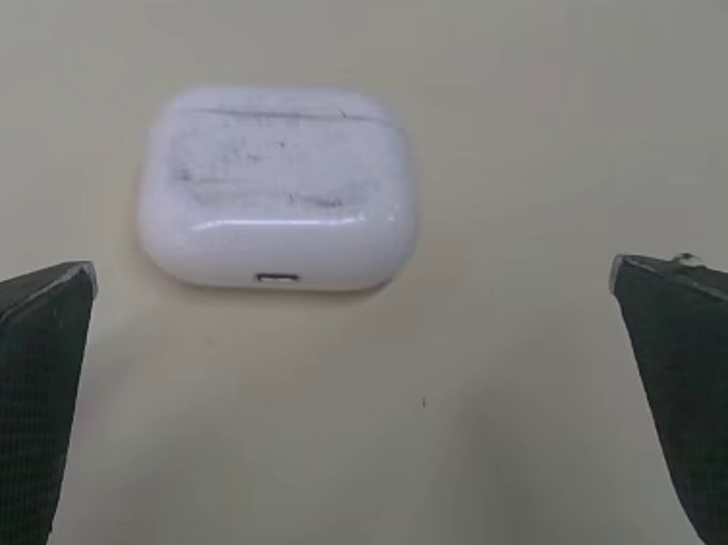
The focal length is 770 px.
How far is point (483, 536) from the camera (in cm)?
10.4
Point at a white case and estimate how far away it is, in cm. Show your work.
Position in the image: (280, 186)
Opposite edges: (141, 188), (414, 188)
Span in the image = 414 - 141 = 273 px
True span: about 4.9 cm
Distance = focal length * true span / span in the image = 770 * 4.9 / 273 = 13.8 cm
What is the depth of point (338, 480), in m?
0.113
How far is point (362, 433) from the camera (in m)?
0.121
